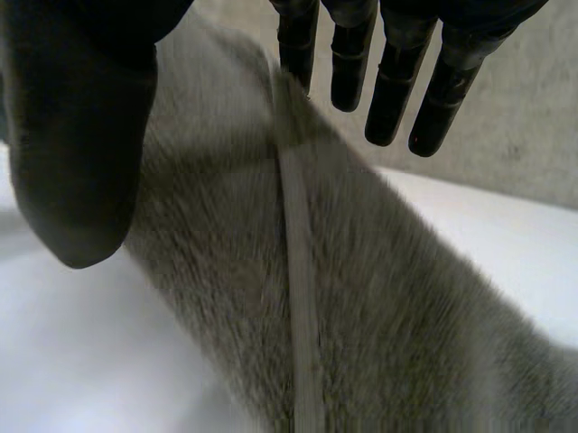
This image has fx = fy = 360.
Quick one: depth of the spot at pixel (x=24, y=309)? 39.3cm
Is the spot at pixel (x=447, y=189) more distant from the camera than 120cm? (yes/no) no
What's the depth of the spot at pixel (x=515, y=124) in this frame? 56.6cm
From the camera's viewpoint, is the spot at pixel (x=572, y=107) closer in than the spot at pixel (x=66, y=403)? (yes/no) no
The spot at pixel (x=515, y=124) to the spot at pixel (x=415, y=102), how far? 16.1cm
